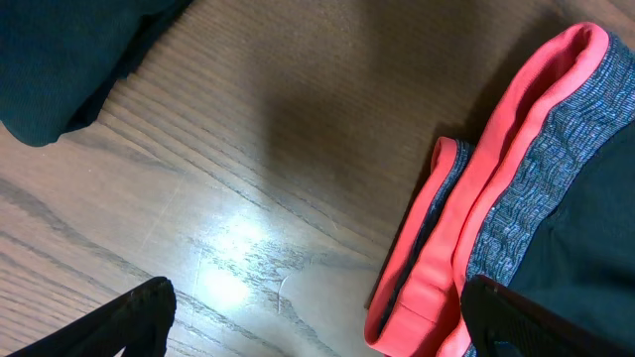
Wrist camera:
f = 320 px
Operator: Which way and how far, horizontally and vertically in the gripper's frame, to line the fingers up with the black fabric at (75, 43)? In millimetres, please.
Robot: Left by 109 millimetres; up by 64 millimetres
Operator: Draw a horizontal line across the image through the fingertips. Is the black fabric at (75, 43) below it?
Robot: No
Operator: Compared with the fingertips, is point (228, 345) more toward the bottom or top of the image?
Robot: Bottom
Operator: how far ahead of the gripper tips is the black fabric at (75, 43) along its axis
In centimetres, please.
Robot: 8.5 centimetres
